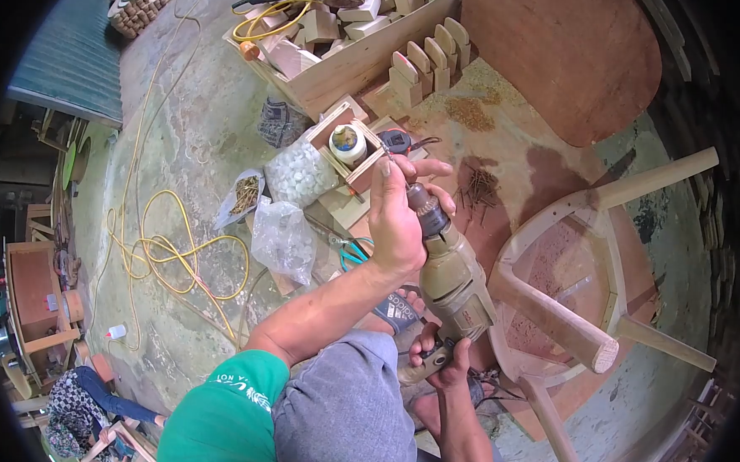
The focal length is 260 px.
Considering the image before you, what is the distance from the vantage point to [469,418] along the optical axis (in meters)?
0.33

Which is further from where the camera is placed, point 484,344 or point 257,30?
point 484,344

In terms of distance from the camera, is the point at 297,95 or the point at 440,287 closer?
the point at 440,287

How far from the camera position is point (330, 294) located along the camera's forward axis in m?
0.30

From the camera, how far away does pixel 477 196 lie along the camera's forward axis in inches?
22.49

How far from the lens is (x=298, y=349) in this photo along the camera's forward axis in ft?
1.00

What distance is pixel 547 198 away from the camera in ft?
1.83

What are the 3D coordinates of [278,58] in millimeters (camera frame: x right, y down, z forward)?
(-197, -376, 443)

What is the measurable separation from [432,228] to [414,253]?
0.04 m

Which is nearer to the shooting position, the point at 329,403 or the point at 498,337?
the point at 329,403

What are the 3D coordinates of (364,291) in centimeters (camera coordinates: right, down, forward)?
(-0.7, 6.8, 28.4)

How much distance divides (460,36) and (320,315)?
679 millimetres

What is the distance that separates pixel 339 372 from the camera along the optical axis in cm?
20.4

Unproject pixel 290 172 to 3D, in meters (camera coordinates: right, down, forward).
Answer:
(-0.176, -0.131, 0.545)

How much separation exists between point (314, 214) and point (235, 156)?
0.31m

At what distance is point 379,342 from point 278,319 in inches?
5.50

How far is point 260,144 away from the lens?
65.7 centimetres

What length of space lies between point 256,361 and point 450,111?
0.65 metres

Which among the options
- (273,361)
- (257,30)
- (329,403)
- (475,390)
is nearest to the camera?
(329,403)

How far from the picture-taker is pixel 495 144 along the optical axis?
0.57 m

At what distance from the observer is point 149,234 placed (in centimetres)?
69.5

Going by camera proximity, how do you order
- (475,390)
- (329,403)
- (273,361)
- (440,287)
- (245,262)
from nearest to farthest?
1. (329,403)
2. (273,361)
3. (440,287)
4. (475,390)
5. (245,262)

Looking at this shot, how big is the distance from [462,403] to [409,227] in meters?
0.32
